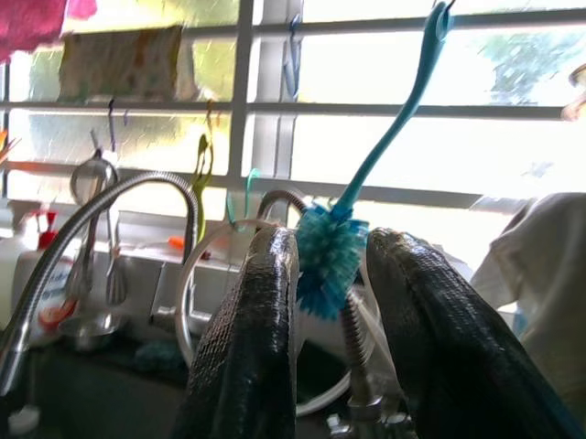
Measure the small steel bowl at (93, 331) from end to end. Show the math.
Real size ~ 8.4 cm
Edge pixels: (61, 335), (118, 329)
Size in the image = sqrt((118 - 61)**2 + (335 - 329)**2) = 57 px
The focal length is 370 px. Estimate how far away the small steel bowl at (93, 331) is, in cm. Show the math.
Depth = focal length * real size / size in the image = 370 * 8.4 / 57 = 54.5 cm
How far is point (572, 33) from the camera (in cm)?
42.4
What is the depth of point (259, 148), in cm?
52.0
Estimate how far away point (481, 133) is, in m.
0.443
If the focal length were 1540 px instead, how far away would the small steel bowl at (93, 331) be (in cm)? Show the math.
Depth = focal length * real size / size in the image = 1540 * 8.4 / 57 = 226.9 cm
